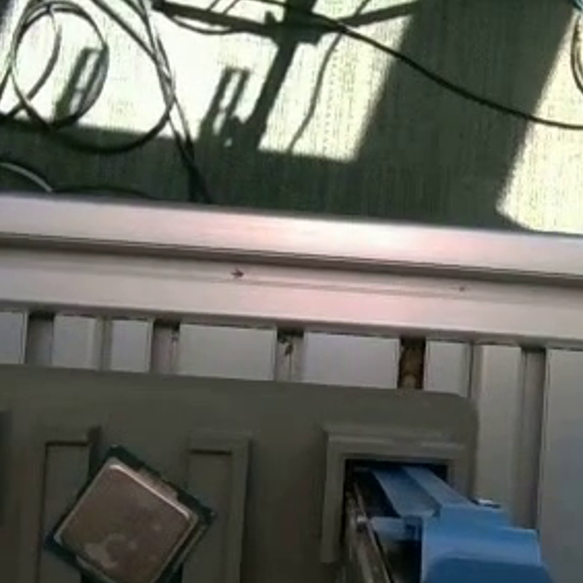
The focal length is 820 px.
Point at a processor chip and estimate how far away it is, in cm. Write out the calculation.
Pixel: (129, 532)
Edge pixels: (78, 494), (181, 563)
Size in pixels = √((181 - 78)² + (563 - 494)²) = 124 px
True size ≈ 3.6 cm
Distance = focal length · true size / size in pixels = 820 · 3.6 / 124 = 23.8 cm
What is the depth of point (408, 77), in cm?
111.3
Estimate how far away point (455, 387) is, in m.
0.268
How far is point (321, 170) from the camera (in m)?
1.104
